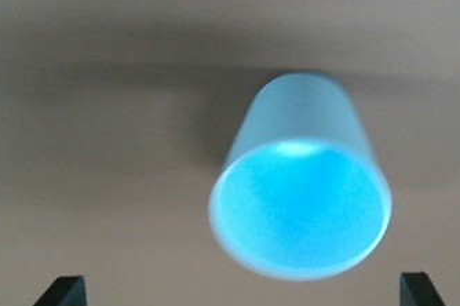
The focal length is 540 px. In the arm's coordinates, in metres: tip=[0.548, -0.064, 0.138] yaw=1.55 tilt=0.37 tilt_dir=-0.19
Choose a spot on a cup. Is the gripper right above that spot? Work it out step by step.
Cup: at (303, 188)
Going straight down, the gripper lands at: (266, 127)
Gap right in the picture ≈ 0.016 m
Gap up in the picture ≈ -0.057 m
Picture right, in the arm's axes = (cos(yaw), sin(yaw)) = (cos(1.55), sin(1.55)) = (0.021, 1.000)
Picture up, in the arm's axes = (-sin(yaw), cos(yaw)) = (-1.000, 0.021)
Move = gap right × picture right + gap up × picture up = 0.016 × (0.021, 1.000) + (-0.057) × (-1.000, 0.021) = (0.057, 0.015) m
Target = tip + move = (0.548, -0.064) + (0.057, 0.015) = (0.605, -0.049) m
Length of the move = √(0.057² + 0.015²) = 0.059 m
Lined up (within 0.02 m)? 0.059 ≥ 0.02, so no
